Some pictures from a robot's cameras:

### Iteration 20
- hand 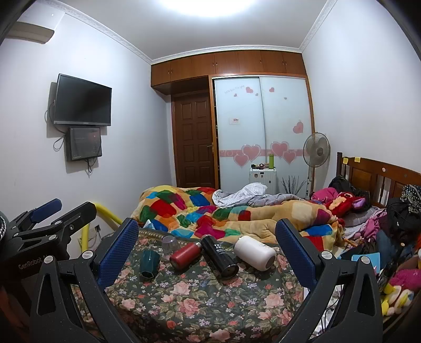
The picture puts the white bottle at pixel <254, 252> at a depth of 44.7cm.
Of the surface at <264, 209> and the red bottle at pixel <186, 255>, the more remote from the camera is the surface at <264, 209>.

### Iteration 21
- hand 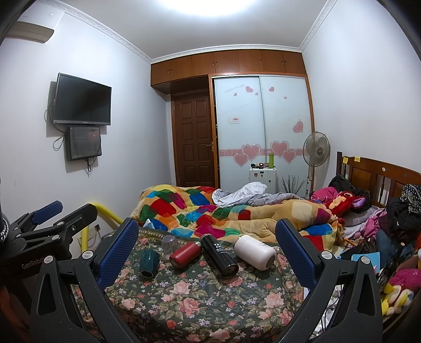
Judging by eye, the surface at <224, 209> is 107.3cm from the camera.
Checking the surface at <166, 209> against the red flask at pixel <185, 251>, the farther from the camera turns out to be the surface at <166, 209>.

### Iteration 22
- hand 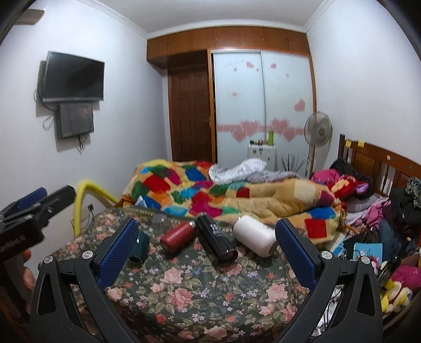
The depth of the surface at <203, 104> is 274.1cm.
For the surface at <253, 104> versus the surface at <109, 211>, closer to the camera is the surface at <109, 211>.
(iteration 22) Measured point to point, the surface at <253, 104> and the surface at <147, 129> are 162.8cm apart.
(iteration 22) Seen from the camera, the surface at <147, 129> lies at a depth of 237.6cm.
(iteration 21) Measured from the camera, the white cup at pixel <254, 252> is 44.7cm away.
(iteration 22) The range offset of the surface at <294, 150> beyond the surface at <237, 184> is 109.5cm.
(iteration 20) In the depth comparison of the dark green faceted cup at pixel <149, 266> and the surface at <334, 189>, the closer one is the dark green faceted cup at pixel <149, 266>.
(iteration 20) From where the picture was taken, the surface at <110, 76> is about 140.4cm away.
